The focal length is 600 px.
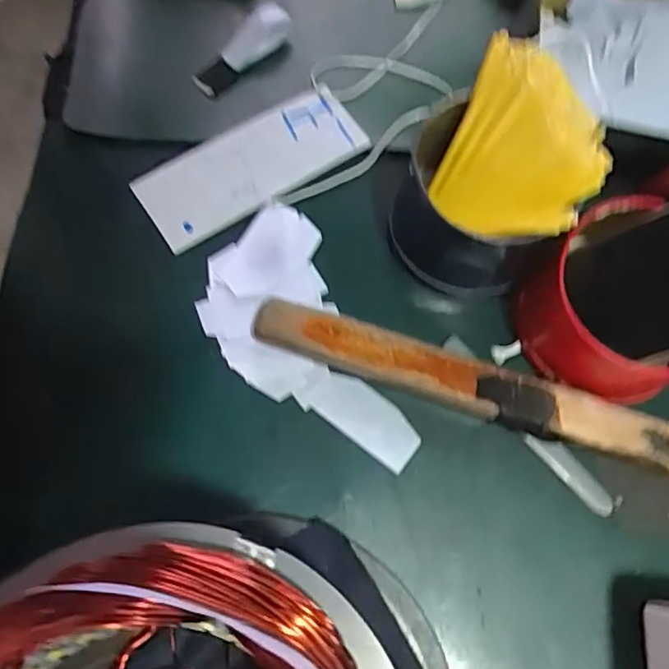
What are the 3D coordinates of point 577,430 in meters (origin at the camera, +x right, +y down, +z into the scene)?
(0.136, 0.054, 0.336)

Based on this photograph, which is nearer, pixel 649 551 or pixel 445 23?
pixel 649 551

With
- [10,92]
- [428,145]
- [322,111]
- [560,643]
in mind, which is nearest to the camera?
[560,643]

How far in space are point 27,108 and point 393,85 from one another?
47.51 inches

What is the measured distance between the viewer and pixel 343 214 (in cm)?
40.9

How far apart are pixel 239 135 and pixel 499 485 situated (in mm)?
283

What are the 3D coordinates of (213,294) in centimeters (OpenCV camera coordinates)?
(-7.5, -2.5, 37.0)

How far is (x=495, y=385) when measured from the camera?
33.9cm

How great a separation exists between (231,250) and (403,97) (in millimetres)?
169

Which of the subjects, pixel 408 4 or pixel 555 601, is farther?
pixel 408 4

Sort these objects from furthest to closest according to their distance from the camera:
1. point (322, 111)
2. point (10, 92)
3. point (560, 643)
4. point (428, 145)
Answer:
point (10, 92)
point (322, 111)
point (428, 145)
point (560, 643)

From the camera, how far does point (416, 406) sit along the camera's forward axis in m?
0.358

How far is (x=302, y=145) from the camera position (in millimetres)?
416

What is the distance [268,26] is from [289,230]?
0.154 meters

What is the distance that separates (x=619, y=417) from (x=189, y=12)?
416mm

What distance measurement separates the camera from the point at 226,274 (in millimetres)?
373

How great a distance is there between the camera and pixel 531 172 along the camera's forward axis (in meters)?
0.328

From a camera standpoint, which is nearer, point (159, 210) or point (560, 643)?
point (560, 643)

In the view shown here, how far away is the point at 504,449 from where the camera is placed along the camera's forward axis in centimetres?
35.0

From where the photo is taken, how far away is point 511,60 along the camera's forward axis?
0.330 m

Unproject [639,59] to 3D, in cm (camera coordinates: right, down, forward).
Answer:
(21.2, -19.2, 41.8)

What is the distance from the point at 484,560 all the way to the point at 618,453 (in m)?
0.096

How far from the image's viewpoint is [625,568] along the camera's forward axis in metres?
0.334
